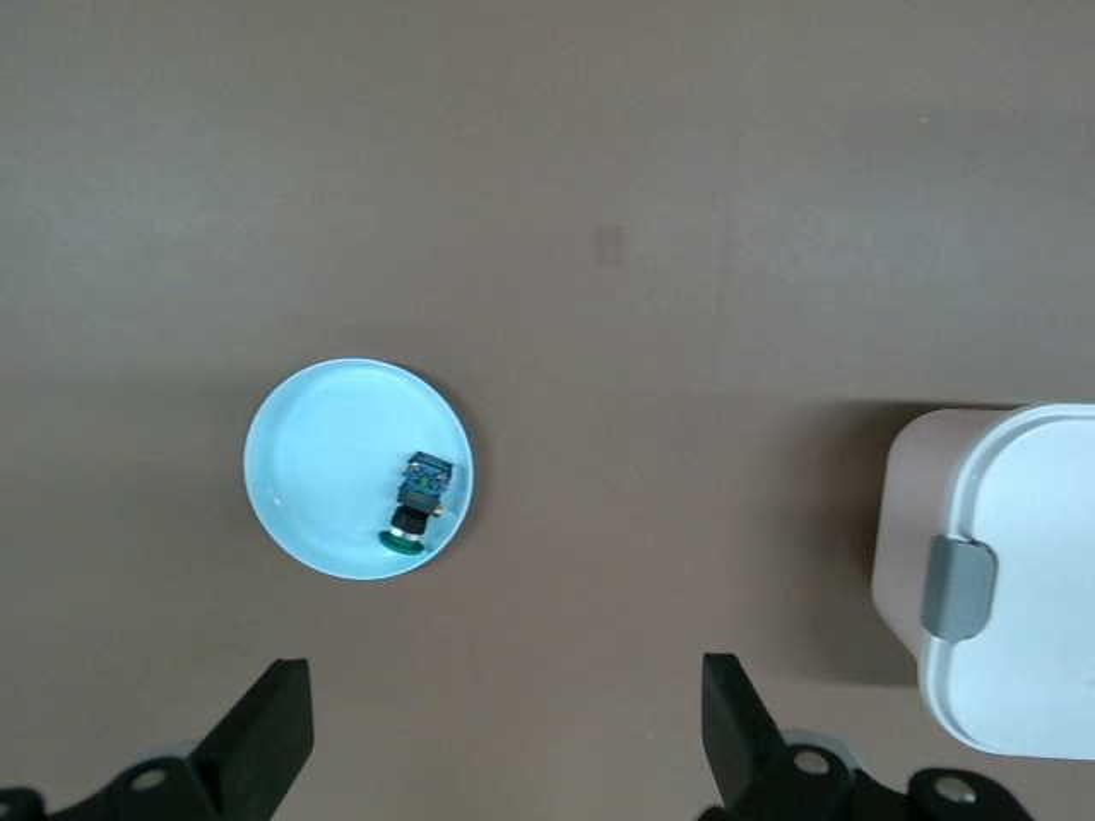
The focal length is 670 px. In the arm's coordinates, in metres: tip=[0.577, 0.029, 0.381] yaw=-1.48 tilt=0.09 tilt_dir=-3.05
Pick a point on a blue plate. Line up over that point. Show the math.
Blue plate: pixel (336, 431)
Spot straight below the gripper: (540, 410)
Gap right in the picture ≈ -0.168 m
Gap up in the picture ≈ -0.013 m
Picture right, in the arm's axes = (cos(yaw), sin(yaw)) = (cos(-1.48), sin(-1.48)) = (0.091, -0.996)
Picture up, in the arm's axes = (-sin(yaw), cos(yaw)) = (0.996, 0.091)
Move = gap right × picture right + gap up × picture up = -0.168 × (0.091, -0.996) + (-0.013) × (0.996, 0.091) = (-0.028, 0.166) m
Target = tip + move = (0.577, 0.029) + (-0.028, 0.166) = (0.549, 0.195) m
Distance to move = √((-0.028)² + 0.166²) = 0.168 m
Lined up before moving (within 0.02 m)? 0.168 ≥ 0.02, so no
